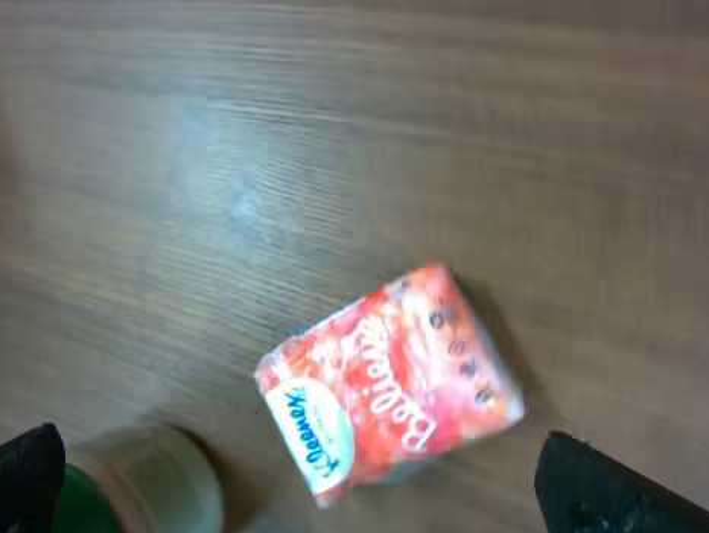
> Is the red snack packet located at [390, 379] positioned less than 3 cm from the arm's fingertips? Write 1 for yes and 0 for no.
0
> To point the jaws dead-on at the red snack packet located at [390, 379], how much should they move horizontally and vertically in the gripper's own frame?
right by 2.7 cm, down by 2.1 cm
